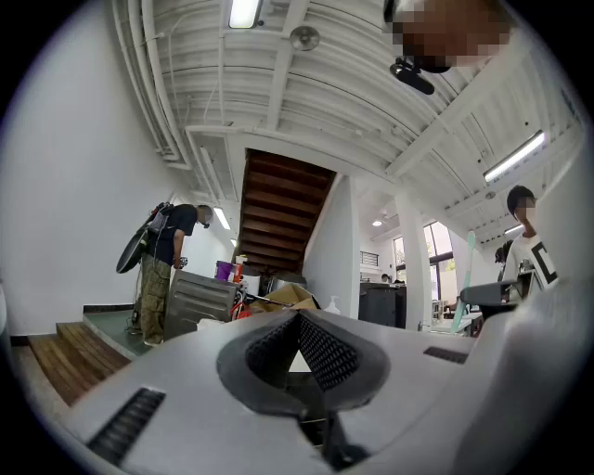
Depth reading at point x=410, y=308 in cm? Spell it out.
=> one hundred thirty centimetres
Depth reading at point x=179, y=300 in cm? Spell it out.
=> seventy-nine centimetres
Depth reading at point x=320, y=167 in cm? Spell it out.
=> one hundred ninety-eight centimetres
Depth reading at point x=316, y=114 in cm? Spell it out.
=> one hundred twenty-nine centimetres
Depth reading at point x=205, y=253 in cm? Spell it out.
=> three hundred sixty-nine centimetres
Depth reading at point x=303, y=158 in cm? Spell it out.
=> one hundred sixty-two centimetres
